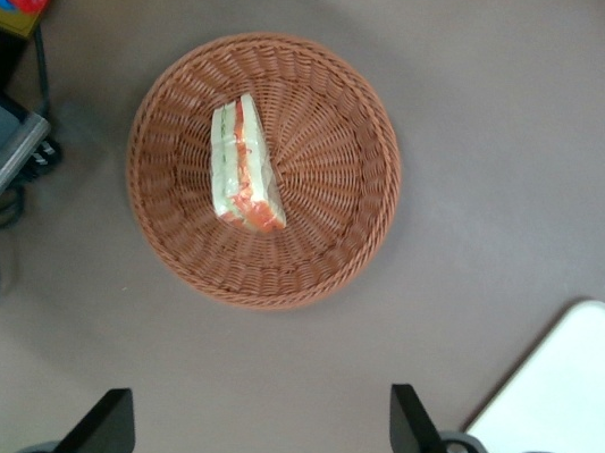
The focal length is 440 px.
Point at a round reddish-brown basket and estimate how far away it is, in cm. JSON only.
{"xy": [335, 187], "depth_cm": 51.0}
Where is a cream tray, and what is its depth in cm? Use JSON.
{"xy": [602, 397], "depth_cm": 56.0}
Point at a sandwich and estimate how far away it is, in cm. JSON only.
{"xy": [244, 165], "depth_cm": 41.7}
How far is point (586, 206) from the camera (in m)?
0.520
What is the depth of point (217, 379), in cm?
57.2
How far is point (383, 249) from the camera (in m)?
0.536
